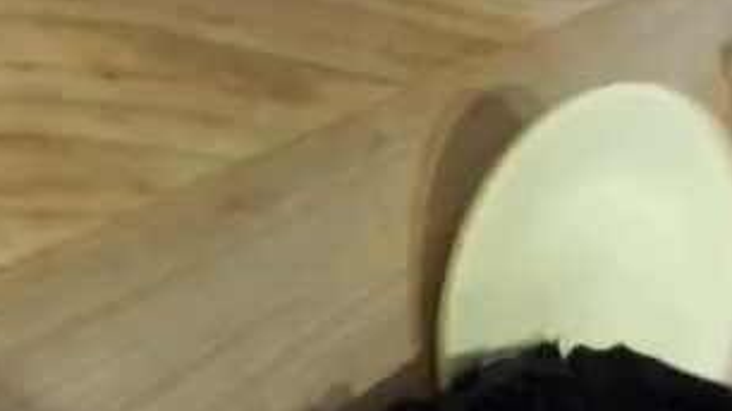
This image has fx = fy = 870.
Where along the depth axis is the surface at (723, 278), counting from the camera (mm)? Approx. 221 mm.
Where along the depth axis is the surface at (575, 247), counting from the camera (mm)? Approx. 208 mm.
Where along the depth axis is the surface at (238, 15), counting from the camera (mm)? Approx. 148 mm.
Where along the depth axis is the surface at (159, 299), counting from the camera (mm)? Approx. 127 mm.
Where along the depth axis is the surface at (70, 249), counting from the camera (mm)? Approx. 116 mm.
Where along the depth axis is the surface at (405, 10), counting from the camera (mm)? Approx. 190 mm.
